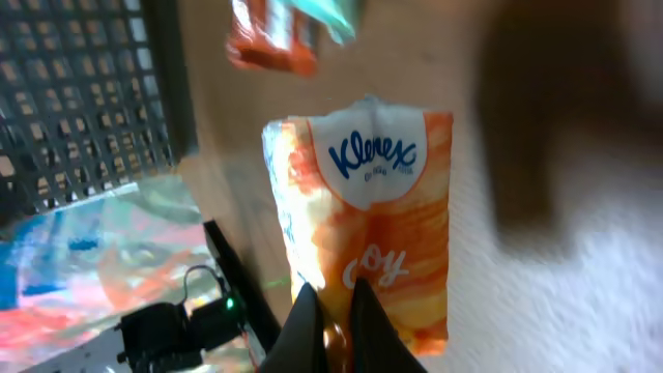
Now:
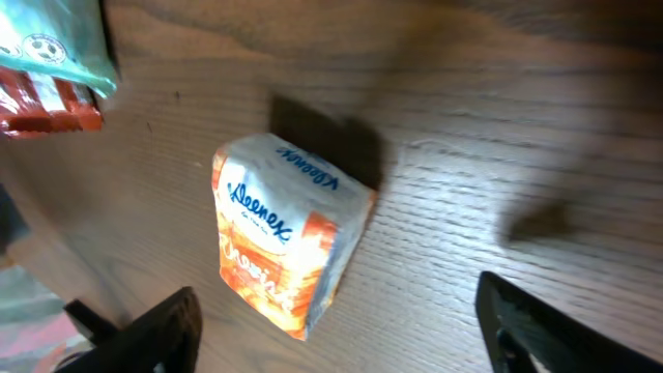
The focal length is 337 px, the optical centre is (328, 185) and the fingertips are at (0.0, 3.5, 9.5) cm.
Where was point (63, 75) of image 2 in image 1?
[310, 9]
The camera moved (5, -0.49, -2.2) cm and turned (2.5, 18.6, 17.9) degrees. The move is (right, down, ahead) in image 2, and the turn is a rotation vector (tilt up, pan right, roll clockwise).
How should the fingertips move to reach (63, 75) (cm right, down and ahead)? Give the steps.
Same point in image 1: (310, 9)
Lens distortion: small
Corrected for the turn = (310, 9) rotated by (-2.5, -18.6, -17.9) degrees = (140, 43)
Shift in x = 140 - 63 = 77 px
Pixels from centre = 140 - 328 = -188 px
Depth = (focal length * move right - pixels from centre * move ahead) / shift = (337 * 5 - (-188) * (-2.2)) / 77 = (1685 - 413.6) / 77 = 1271.4 / 77 = 16.5 cm
Right of the camera: about -13.1 cm
Down from the camera: about -5.5 cm
From the fingertips = (right, down, depth) - fingertips = (-13.1, -5.5, 16.5) - (0.0, 3.5, 9.5) = (-13.1, -9.0, 7.0) cm
Is that point where the fingertips would close? no
